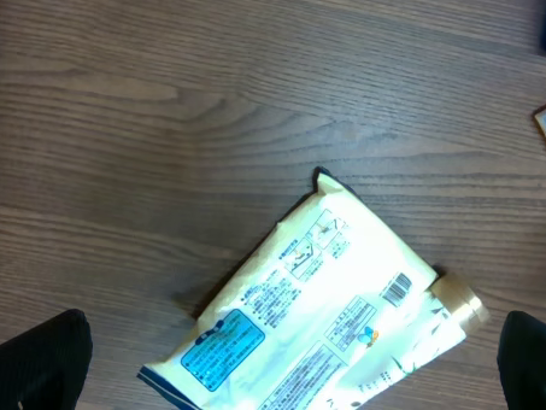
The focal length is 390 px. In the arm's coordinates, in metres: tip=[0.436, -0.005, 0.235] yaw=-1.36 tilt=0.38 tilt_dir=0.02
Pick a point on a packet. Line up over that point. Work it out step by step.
Packet: at (333, 315)
Going straight down, the gripper lands at: (265, 209)
Offset right in the picture ~ 0.052 m
Offset up in the picture ~ -0.080 m
Picture right, in the arm's axes = (cos(yaw), sin(yaw)) = (cos(-1.36), sin(-1.36)) = (0.209, -0.978)
Picture up, in the arm's axes = (-sin(yaw), cos(yaw)) = (0.978, 0.209)
Move = offset right * picture right + offset up * picture up = 0.052 * (0.209, -0.978) + (-0.080) * (0.978, 0.209) = (-0.067, -0.068) m
Goal = tip + move = (0.436, -0.005) + (-0.067, -0.068) = (0.369, -0.073) m
Distance to move = sqrt((-0.067)**2 + (-0.068)**2) = 0.095 m
Lined up to begin with (within 0.02 m)? 0.095 >= 0.02, so no
